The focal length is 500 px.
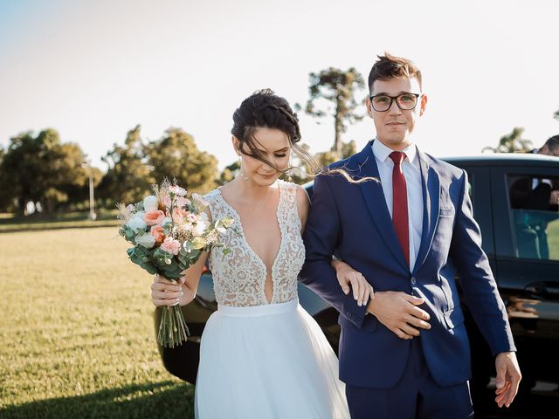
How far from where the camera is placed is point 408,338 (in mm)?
2051

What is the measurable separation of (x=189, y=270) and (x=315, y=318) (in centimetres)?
102

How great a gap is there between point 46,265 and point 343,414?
12.6 metres

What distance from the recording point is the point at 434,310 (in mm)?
2096

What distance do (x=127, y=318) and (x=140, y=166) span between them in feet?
148

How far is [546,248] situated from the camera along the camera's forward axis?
9.34 feet

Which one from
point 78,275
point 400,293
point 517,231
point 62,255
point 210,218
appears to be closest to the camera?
point 400,293

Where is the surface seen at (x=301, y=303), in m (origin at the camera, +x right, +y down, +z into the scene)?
(0.14, 0.58, 3.10)

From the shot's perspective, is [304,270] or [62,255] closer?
[304,270]

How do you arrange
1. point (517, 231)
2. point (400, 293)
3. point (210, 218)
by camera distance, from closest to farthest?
point (400, 293)
point (210, 218)
point (517, 231)

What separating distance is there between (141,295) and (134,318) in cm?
175

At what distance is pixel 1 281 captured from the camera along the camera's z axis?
10758 millimetres

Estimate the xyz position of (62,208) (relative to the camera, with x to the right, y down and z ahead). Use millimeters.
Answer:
(-28305, -171, 65562)

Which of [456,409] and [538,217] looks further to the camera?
[538,217]

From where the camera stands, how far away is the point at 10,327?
6789 mm

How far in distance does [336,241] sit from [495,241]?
45.9 inches

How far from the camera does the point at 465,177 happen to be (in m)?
2.35

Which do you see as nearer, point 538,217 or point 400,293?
point 400,293

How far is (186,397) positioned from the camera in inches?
167

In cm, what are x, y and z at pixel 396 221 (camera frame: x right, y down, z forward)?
(50, 5, 214)

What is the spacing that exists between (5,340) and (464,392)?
585 cm

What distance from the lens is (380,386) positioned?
2.09 m

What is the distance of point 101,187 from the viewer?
62625 millimetres
